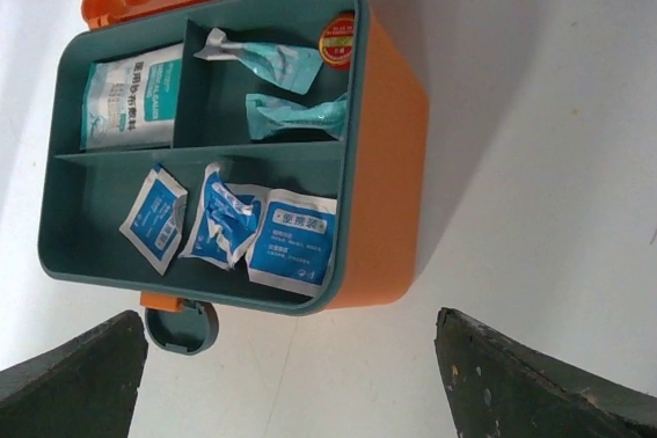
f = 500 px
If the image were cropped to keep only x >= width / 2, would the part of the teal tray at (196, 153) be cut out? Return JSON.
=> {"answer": "yes"}
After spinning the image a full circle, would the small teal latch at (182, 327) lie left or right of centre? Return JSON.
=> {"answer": "left"}
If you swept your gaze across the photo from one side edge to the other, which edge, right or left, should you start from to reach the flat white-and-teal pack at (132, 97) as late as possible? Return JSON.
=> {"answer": "right"}
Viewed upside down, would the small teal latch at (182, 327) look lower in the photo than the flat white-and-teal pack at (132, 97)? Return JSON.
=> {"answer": "no"}
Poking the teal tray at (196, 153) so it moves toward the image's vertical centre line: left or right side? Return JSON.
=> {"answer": "left"}
